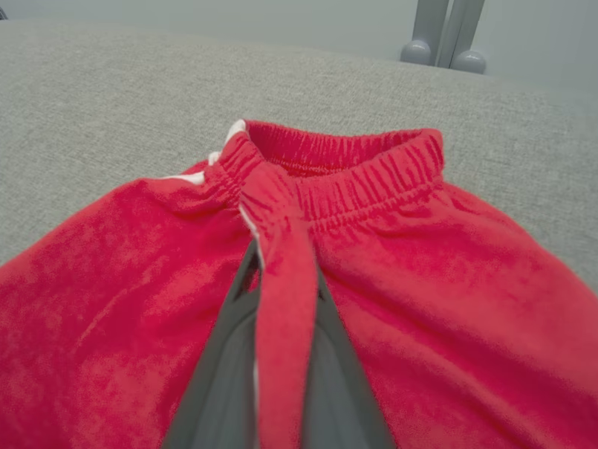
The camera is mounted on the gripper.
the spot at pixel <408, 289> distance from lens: 11.1 cm
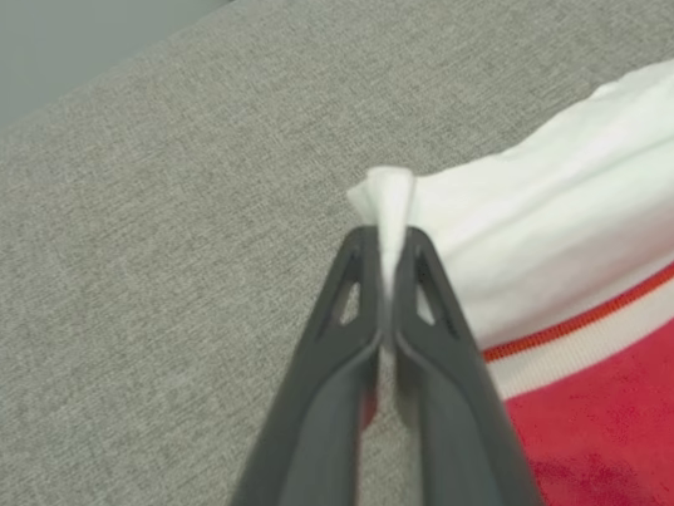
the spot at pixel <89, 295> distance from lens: 19.3 cm
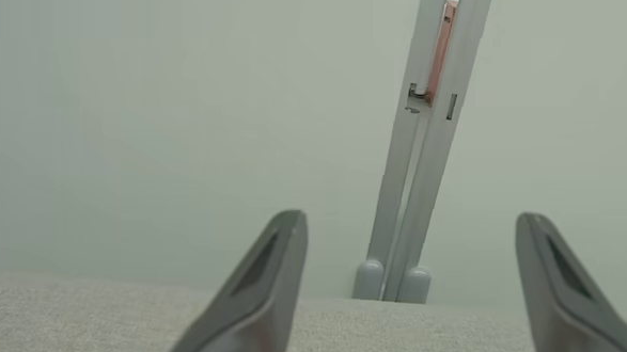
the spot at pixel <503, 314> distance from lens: 47.5 cm
